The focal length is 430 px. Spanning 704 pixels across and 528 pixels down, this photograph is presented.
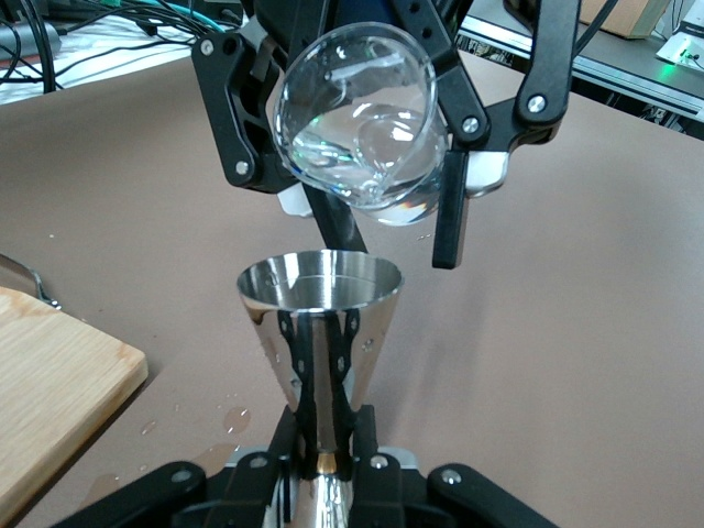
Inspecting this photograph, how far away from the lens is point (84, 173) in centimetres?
34.3

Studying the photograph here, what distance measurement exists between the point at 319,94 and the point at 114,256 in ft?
0.688

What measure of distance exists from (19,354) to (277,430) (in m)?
0.149

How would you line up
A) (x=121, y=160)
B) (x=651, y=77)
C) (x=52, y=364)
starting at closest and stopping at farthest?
(x=52, y=364) → (x=121, y=160) → (x=651, y=77)

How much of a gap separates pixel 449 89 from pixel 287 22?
6.9cm

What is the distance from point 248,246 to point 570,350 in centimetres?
25.8

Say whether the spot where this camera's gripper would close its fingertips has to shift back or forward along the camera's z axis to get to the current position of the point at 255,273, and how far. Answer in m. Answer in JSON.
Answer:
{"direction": "back", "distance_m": 0.035}

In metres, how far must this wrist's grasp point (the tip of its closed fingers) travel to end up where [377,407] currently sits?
0.089

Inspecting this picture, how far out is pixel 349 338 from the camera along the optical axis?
10.7 cm

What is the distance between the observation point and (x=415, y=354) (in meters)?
0.285

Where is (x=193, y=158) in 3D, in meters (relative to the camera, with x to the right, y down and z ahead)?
(-0.152, -0.102, 0.397)

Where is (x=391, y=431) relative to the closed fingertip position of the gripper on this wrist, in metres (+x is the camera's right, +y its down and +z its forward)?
(0.030, 0.029, 0.075)

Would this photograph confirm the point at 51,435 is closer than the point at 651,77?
Yes

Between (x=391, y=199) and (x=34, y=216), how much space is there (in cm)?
27.6

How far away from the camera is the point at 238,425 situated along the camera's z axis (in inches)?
8.70

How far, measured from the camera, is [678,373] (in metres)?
0.334

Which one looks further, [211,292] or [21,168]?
[21,168]

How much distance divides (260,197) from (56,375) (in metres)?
0.217

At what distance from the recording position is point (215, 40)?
0.176 metres

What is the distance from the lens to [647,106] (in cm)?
149.9

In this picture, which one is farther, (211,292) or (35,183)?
(35,183)

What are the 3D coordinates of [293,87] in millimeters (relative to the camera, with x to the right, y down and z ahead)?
(-22, -63, 148)

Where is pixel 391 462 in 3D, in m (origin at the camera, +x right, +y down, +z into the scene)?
(0.010, 0.054, 0.118)

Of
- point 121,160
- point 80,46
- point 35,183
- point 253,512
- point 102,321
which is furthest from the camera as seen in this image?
point 80,46

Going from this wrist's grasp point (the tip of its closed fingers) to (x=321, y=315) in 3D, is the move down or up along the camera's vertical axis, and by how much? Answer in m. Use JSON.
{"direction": "up", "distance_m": 0.051}

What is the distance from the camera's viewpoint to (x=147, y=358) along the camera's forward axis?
0.236 m

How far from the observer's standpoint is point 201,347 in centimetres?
24.9
